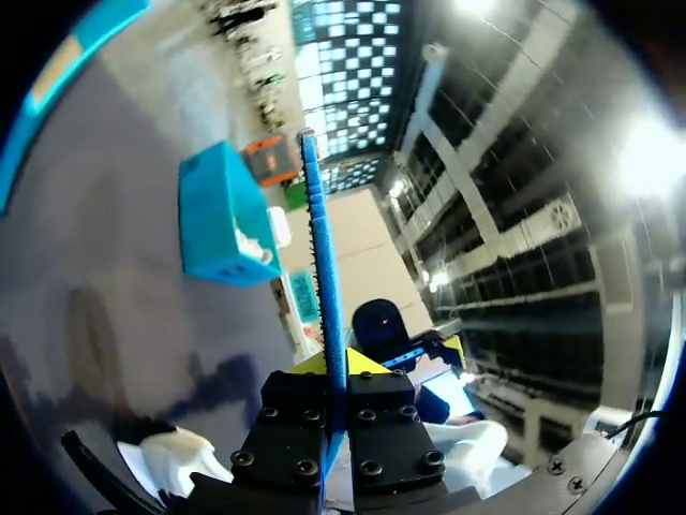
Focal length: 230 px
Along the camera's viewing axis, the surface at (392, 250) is 2.59 m out.
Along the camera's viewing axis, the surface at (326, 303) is 0.08 m out.
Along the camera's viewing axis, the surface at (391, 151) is 8.21 m out.
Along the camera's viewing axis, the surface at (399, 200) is 8.58 m out.
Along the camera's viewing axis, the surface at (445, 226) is 6.94 m out.
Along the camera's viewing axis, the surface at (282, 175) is 3.56 m out.
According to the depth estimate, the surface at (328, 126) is 6.61 m from the camera.
